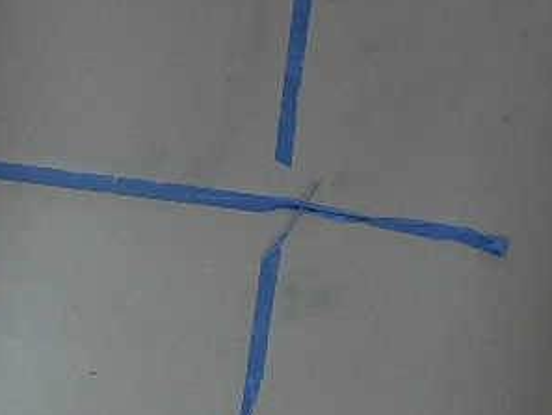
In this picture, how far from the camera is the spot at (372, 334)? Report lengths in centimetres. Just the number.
50.2
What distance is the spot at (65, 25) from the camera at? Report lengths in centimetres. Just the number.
49.2
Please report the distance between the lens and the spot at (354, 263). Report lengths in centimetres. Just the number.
50.1
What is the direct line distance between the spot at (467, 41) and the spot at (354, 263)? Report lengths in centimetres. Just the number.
14.2
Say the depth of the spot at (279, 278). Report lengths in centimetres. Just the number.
49.9
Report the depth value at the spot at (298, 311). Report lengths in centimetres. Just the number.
49.9
